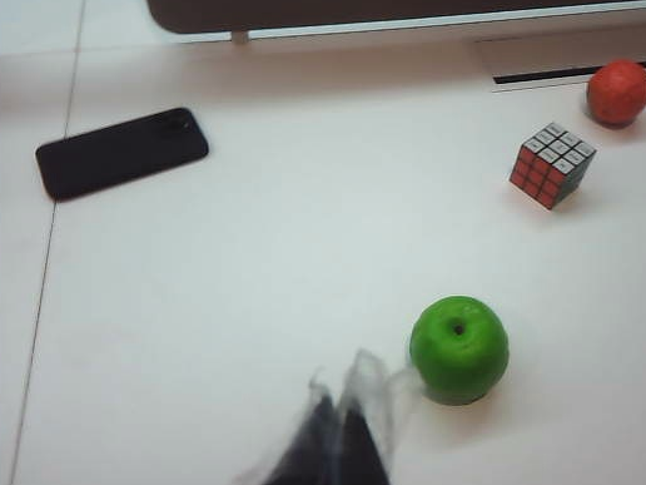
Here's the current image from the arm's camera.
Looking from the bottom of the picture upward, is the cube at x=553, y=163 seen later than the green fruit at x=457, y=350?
yes
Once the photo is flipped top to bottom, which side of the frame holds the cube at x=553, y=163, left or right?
right
